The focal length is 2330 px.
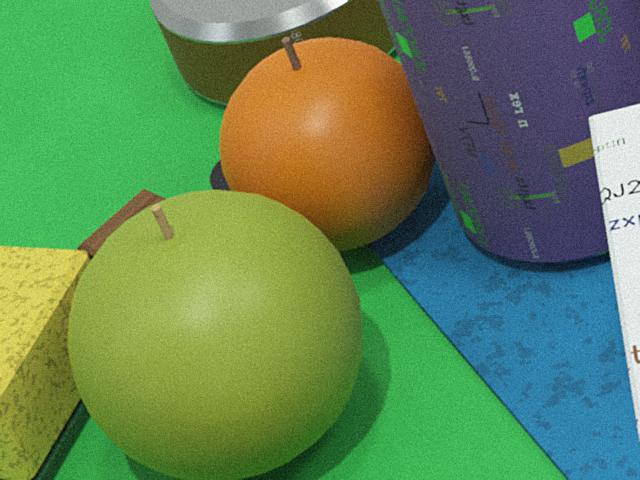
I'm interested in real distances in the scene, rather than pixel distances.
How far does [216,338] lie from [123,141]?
19.2 centimetres

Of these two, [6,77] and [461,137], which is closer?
[461,137]

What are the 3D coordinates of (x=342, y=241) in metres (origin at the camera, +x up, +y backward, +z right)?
(0.000, -0.654, 0.006)

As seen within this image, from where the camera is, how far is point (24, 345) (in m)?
0.632

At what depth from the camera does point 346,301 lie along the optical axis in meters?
0.597

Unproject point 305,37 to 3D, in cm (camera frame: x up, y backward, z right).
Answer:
(6.2, -71.9, -0.4)

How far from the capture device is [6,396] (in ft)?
2.045

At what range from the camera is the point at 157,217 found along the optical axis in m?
0.585

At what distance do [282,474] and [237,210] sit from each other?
0.074 metres

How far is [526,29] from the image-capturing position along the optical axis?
583 mm

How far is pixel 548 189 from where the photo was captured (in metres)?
0.617

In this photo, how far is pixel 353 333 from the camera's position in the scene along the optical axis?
599 mm

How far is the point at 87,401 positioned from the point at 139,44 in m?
0.222

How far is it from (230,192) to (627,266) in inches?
10.76

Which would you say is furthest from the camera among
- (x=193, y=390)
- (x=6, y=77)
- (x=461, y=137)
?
(x=6, y=77)

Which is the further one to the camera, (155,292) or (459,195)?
(459,195)

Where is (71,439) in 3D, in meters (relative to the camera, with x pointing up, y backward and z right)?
(-0.056, -0.651, -0.069)

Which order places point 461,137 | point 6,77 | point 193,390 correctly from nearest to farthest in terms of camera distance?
1. point 193,390
2. point 461,137
3. point 6,77

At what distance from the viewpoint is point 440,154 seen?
633 millimetres

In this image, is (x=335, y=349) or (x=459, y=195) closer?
(x=335, y=349)

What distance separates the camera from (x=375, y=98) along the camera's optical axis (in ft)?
2.104

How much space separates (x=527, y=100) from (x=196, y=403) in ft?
0.377

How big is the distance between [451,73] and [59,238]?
177mm
